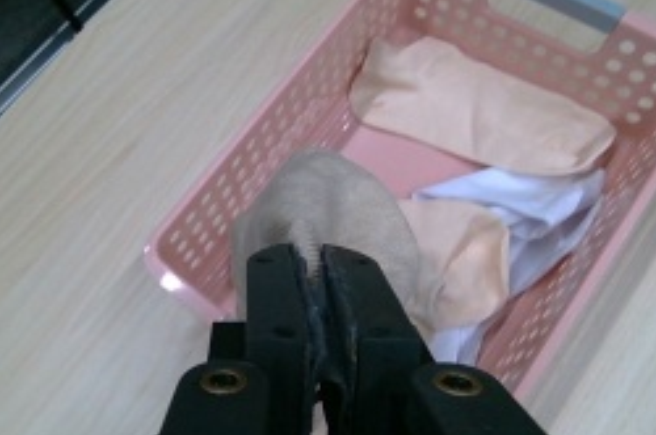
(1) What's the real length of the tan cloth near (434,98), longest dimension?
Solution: 0.170 m
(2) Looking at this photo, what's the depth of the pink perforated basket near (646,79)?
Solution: 0.354 m
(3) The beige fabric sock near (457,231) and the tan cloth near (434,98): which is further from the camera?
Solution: the tan cloth
